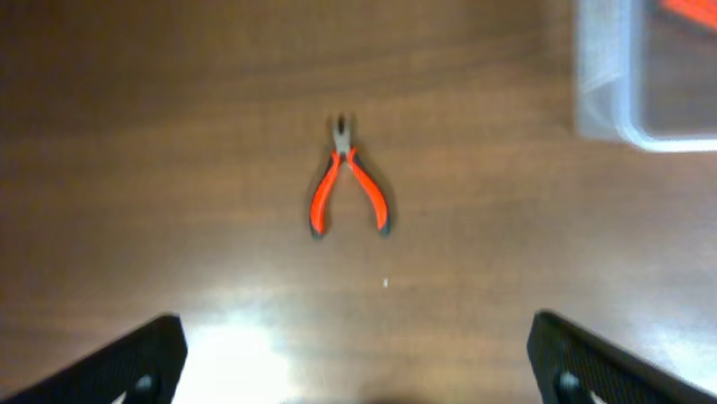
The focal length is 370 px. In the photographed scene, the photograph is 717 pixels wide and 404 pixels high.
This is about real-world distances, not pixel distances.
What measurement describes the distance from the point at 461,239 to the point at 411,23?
193mm

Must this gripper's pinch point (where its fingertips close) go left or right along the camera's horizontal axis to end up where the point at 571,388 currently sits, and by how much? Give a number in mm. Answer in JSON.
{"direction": "right", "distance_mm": 49}

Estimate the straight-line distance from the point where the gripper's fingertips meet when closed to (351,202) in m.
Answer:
0.248

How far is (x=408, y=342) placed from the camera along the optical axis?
0.348 metres

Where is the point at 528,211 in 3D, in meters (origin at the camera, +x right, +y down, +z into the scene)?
(0.145, 0.007, 0.313)

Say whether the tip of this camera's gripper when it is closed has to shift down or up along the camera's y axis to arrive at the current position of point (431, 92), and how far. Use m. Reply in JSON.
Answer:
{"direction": "up", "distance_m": 0.129}

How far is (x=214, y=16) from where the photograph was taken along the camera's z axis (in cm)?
34.3

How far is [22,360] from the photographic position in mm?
442

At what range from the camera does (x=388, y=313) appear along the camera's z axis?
1.140 feet

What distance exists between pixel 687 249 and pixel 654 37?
0.171 m

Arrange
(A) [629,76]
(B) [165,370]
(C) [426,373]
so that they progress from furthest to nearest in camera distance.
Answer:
1. (C) [426,373]
2. (A) [629,76]
3. (B) [165,370]

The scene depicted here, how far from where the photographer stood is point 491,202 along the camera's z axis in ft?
1.041

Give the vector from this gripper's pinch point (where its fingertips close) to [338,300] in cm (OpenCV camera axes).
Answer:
(-2.0, 6.1, 26.0)

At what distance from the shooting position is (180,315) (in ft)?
1.285

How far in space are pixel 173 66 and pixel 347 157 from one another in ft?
0.654

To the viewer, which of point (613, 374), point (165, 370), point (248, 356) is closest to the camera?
point (613, 374)

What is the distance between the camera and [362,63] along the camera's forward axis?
0.323m

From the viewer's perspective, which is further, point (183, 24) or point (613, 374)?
point (183, 24)

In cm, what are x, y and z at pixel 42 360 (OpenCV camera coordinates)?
(-38.5, 19.1, 43.6)

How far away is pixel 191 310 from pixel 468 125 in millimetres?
338

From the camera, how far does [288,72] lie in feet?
1.104

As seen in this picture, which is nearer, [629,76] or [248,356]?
[629,76]

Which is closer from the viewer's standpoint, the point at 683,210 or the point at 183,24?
the point at 683,210

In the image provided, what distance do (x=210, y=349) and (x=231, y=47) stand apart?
0.311 meters

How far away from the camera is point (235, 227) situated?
36.6cm

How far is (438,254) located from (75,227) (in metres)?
0.397

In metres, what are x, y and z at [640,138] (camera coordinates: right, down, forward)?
(0.226, -0.052, 0.290)
